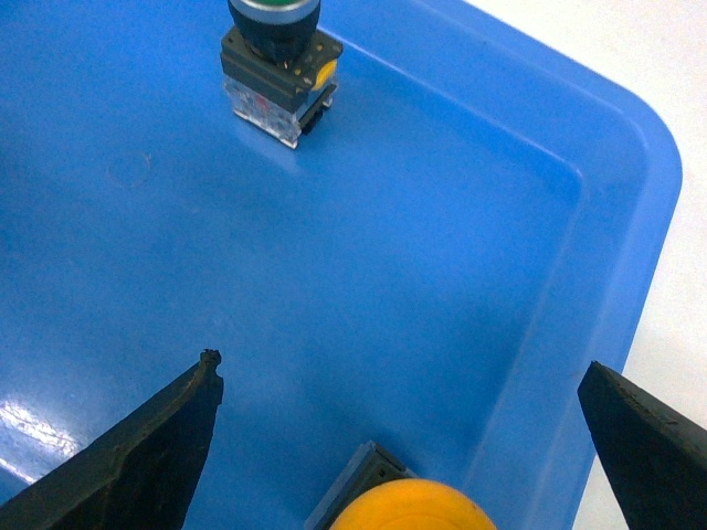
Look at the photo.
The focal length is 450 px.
* **the green-capped button seen at <274, 69> axial distance ahead of gripper:** 9.0cm.
* **the green-capped button seen at <274, 69> left/right of gripper:** Left.
